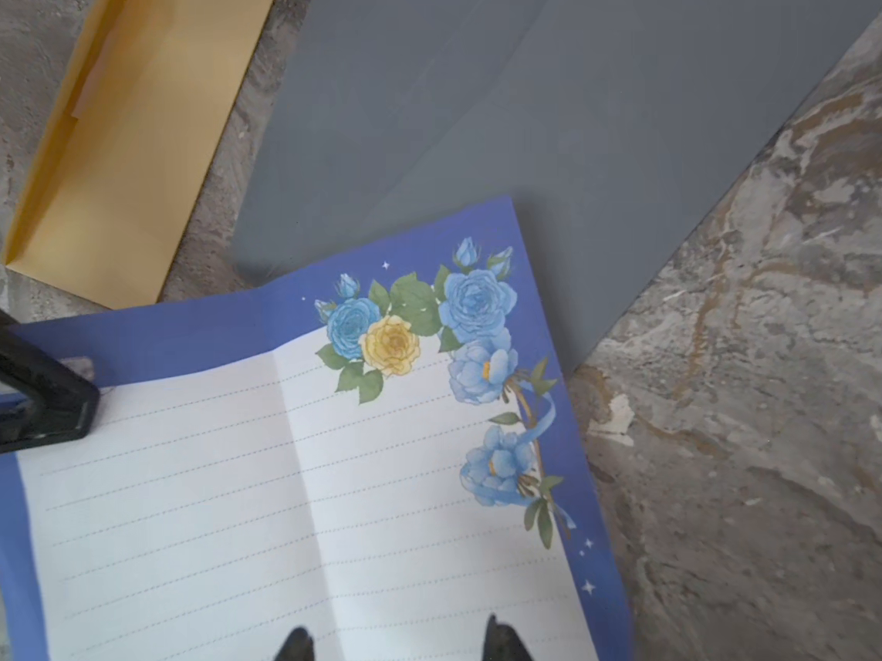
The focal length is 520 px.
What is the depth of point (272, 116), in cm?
21.8
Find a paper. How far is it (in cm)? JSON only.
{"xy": [324, 460], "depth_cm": 17.1}
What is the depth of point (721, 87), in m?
0.154
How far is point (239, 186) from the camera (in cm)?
21.7
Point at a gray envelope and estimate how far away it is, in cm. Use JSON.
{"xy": [571, 59], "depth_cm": 17.4}
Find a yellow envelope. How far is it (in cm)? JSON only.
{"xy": [175, 20], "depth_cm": 25.2}
